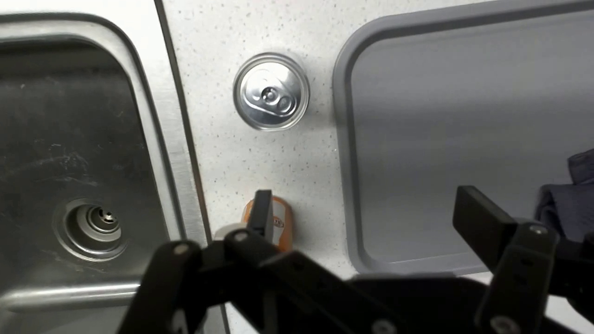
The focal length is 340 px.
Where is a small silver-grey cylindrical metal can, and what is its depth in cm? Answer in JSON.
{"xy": [271, 86], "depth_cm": 23.3}
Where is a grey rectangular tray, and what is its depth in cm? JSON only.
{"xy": [462, 79], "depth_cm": 34.2}
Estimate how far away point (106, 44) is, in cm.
32.1
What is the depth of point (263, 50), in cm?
32.7
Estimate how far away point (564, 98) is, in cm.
35.3
